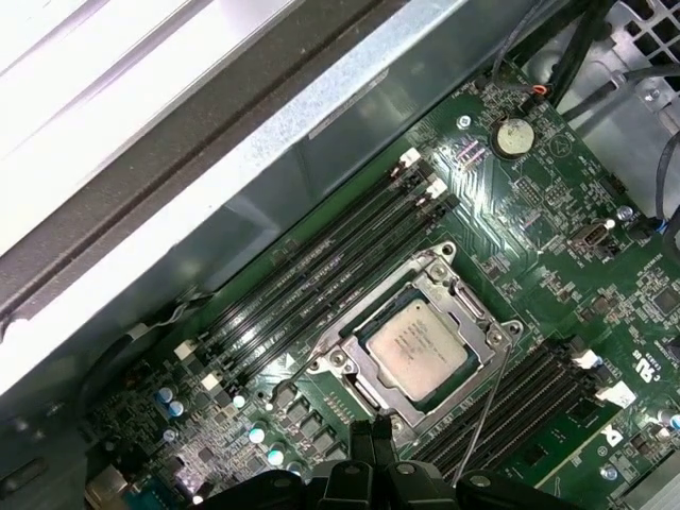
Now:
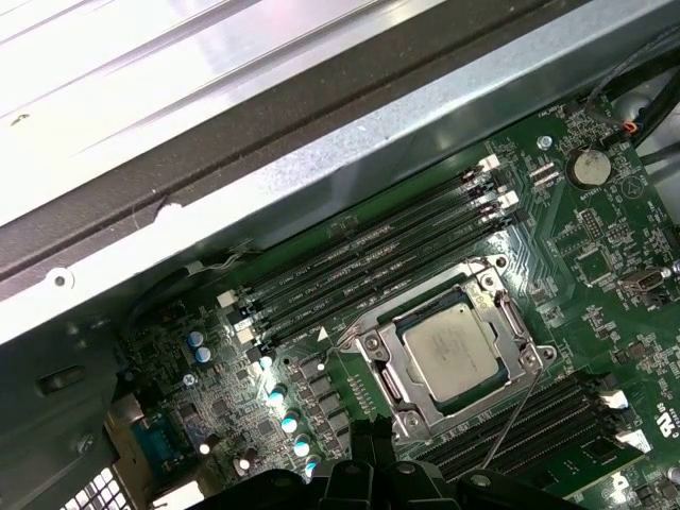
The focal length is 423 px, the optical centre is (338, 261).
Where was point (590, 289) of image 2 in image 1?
[541, 255]
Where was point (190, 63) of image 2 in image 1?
[103, 123]
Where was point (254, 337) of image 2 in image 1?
[220, 380]
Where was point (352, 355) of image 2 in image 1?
[322, 374]
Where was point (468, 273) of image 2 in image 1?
[417, 268]
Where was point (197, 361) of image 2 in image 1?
[172, 416]
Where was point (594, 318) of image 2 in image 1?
[552, 282]
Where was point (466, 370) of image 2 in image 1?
[436, 364]
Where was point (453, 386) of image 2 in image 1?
[427, 382]
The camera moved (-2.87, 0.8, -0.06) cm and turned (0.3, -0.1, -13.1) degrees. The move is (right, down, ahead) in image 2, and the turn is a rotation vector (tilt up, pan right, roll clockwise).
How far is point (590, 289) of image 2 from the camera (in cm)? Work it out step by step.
Same point in image 1: (541, 255)
Lens distortion: small
With the camera's turn undone = (541, 255) rotated by (-0.3, 0.1, 13.1) degrees = (538, 303)
Parallax in x = 538 - 590 = -52 px
Pixels from centre = 538 - 338 = 200 px
Depth = (focal length * move right - pixels from centre * move ahead) / parallax = (423 * (-2.87) - 200 * (-0.06)) / (-52) = (-1214.01 - (-12)) / (-52) = -1202.01 / (-52) = 23.1 cm
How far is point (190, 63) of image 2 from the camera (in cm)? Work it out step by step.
Same point in image 1: (103, 123)
Lens distortion: small
With the camera's turn undone = (103, 123) rotated by (-0.3, 0.1, 13.1) degrees = (141, 76)
Parallax in x = 141 - 190 = -49 px
Pixels from centre = 141 - 338 = -197 px
Depth = (focal length * move right - pixels from centre * move ahead) / parallax = (423 * (-2.87) - (-197) * (-0.06)) / (-49) = (-1214.01 - 11.82) / (-49) = -1225.83 / (-49) = 25.0 cm
